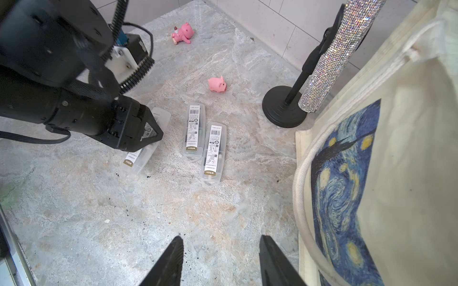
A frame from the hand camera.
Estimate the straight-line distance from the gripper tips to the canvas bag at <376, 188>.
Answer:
14.3 cm
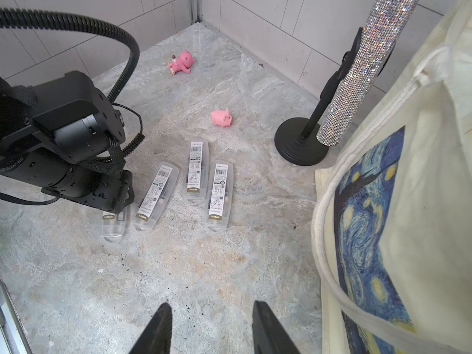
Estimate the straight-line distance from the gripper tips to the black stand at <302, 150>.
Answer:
40.4 cm
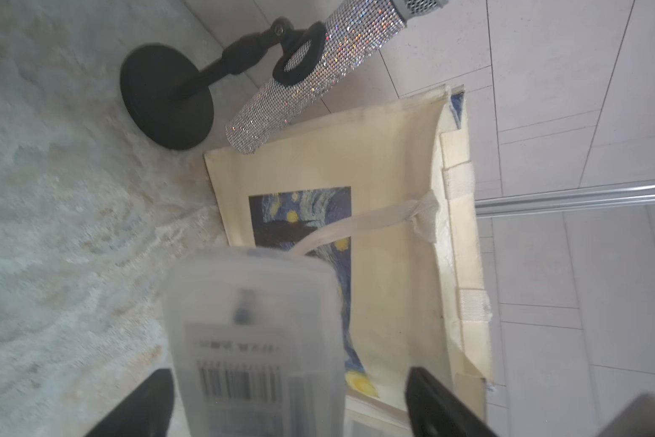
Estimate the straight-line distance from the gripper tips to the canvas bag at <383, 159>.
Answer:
19.3 cm
